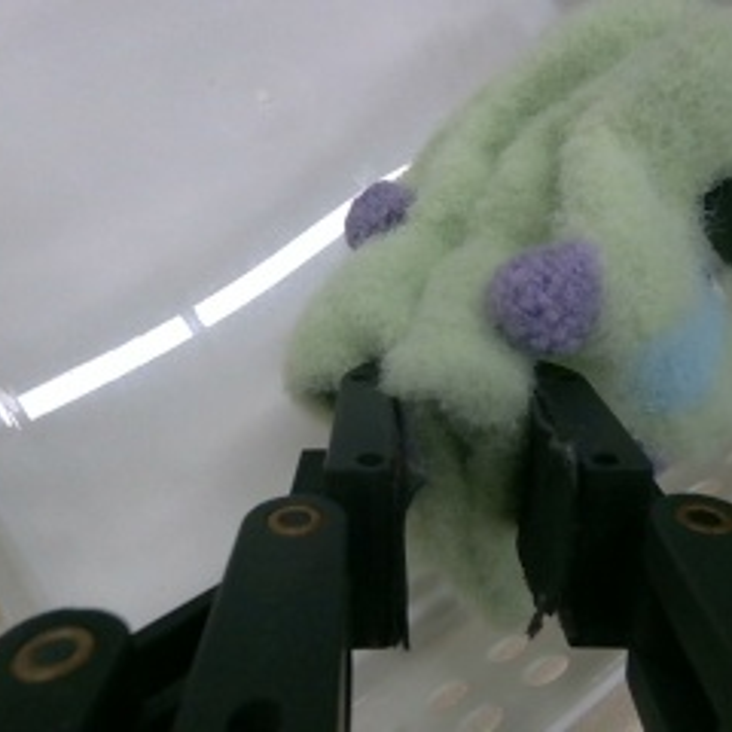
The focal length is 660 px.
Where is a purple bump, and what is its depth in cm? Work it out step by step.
Pixel: (547, 285)
Edge pixels: (489, 298), (599, 298)
Span in pixels = 599 - 489 = 110 px
Real span: about 1.4 cm
Distance from the camera = focal length * real span / span in pixels = 660 * 1.4 / 110 = 8.4 cm
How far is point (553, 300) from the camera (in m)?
0.082
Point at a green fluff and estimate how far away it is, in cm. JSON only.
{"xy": [669, 89], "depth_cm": 8.9}
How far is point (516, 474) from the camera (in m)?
0.088
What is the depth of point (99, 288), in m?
0.147
